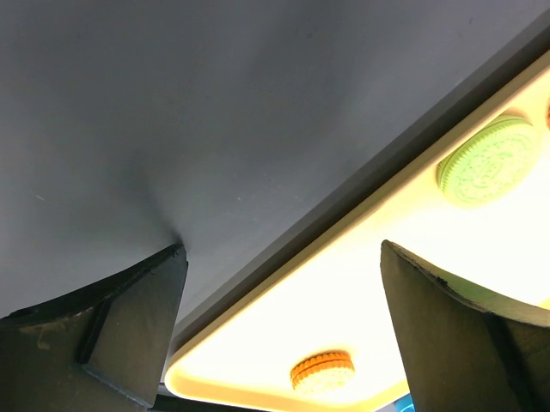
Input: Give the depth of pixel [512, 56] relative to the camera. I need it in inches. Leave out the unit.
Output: 4.8
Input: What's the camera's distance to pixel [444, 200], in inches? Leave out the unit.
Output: 6.3
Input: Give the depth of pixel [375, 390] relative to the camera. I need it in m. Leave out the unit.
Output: 0.308
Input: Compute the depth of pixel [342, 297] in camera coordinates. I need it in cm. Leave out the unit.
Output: 19.6
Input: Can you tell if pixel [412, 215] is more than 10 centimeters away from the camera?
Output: yep
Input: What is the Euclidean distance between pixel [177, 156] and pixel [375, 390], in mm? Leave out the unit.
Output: 295
